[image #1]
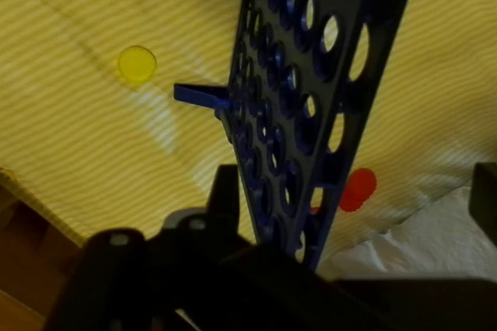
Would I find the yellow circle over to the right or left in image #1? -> Left.
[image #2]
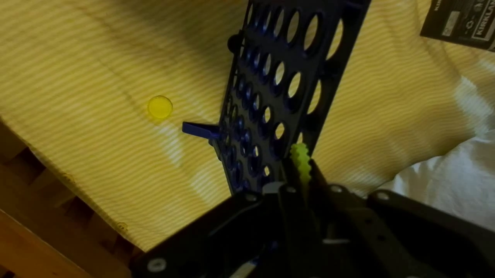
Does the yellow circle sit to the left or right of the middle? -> Left.
